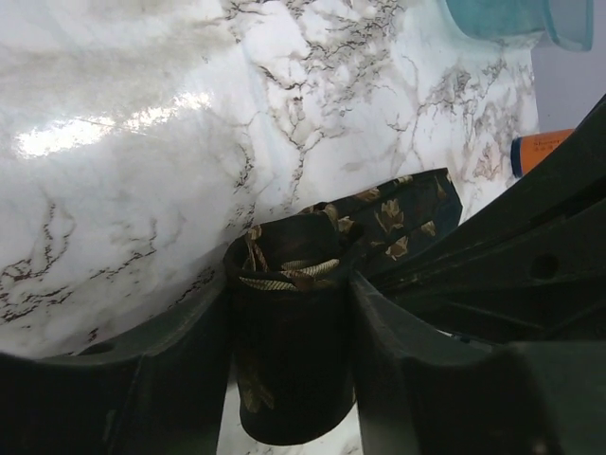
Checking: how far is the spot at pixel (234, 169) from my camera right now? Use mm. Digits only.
161
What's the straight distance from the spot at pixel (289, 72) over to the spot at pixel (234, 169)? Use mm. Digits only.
63
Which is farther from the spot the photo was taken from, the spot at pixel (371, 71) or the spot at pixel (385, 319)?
spot at pixel (371, 71)
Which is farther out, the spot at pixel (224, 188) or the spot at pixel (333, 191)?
spot at pixel (333, 191)
